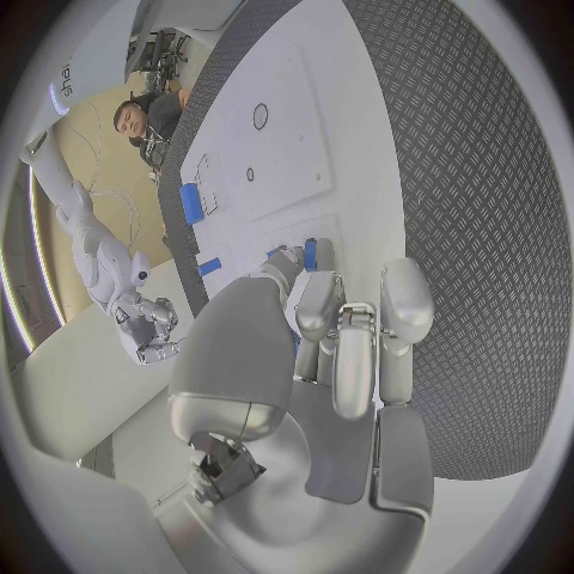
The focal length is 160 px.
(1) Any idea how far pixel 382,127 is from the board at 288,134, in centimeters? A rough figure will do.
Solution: I'd say 8 centimeters.
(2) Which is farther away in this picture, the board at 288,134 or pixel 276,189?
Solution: It's pixel 276,189.
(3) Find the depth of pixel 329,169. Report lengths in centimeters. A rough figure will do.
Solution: Roughly 12 centimeters from the viewpoint.
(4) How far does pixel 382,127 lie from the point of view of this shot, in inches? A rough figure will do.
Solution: 3 inches from the camera.
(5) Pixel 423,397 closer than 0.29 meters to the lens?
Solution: yes
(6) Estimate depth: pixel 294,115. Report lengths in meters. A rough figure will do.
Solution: About 0.11 meters.
